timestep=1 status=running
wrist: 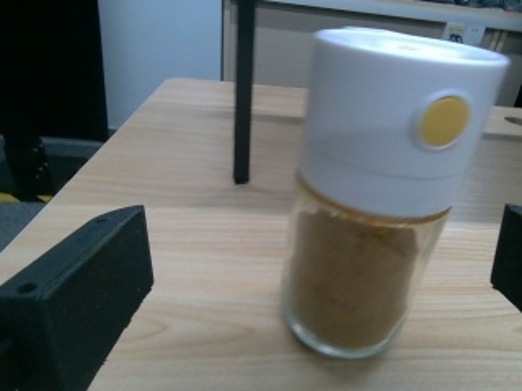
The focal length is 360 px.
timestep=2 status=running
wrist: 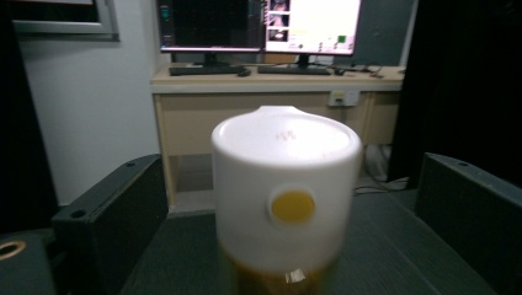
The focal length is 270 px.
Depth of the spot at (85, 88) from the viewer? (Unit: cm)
118 cm.
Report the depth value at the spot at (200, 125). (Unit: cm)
136 cm.
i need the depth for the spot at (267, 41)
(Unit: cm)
156 cm.
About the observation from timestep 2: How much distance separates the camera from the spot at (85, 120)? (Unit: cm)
123 cm.
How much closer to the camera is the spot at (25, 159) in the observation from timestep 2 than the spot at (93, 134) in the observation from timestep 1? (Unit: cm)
39 cm.
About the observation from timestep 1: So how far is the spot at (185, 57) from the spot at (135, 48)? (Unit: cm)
20 cm.
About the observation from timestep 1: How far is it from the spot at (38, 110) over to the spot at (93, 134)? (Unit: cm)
20 cm.
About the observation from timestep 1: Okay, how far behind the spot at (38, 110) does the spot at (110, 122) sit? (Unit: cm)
25 cm.
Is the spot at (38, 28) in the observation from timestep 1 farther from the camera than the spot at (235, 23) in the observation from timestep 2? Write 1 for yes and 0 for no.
0
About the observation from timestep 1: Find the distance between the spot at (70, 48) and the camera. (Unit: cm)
126 cm.
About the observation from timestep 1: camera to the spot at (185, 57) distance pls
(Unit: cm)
148 cm.
